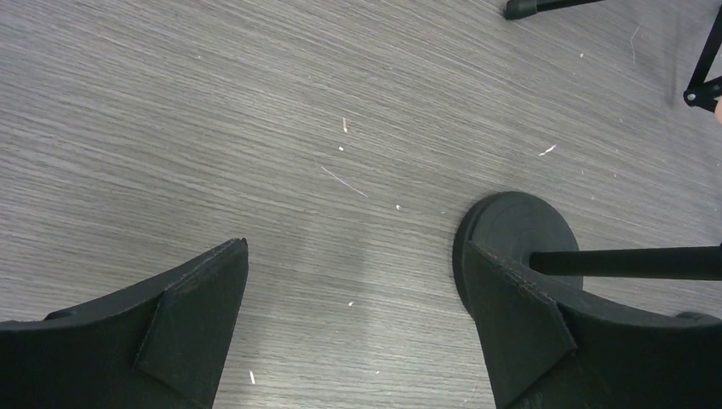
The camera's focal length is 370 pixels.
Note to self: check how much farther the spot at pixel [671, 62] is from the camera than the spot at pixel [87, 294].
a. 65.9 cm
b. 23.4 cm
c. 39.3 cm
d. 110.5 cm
b. 23.4 cm
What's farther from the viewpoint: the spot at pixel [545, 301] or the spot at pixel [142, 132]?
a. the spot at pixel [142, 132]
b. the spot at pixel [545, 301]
a. the spot at pixel [142, 132]
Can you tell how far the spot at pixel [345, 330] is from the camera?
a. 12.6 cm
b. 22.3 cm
b. 22.3 cm
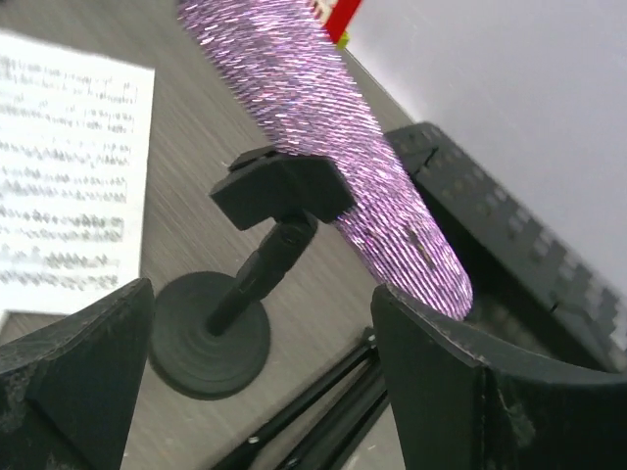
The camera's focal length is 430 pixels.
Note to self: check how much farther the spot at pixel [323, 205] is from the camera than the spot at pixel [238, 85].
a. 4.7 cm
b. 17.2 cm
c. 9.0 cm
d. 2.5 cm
d. 2.5 cm
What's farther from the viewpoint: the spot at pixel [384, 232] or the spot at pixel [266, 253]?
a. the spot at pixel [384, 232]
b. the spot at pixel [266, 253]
b. the spot at pixel [266, 253]
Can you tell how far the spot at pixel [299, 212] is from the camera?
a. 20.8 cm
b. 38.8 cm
a. 20.8 cm
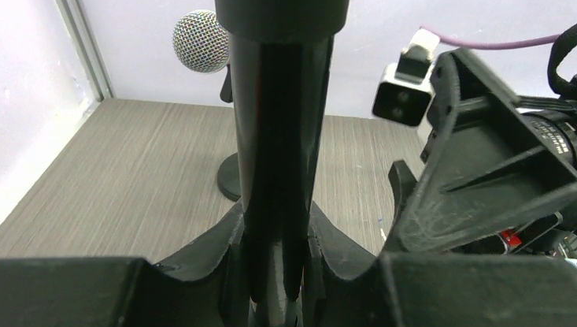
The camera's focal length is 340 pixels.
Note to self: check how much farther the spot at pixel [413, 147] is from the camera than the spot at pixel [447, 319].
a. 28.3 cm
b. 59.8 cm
b. 59.8 cm
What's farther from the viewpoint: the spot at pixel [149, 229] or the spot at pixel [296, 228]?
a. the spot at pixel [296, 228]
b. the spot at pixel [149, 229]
b. the spot at pixel [149, 229]
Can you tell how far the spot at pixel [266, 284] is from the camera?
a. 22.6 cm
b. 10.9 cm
b. 10.9 cm
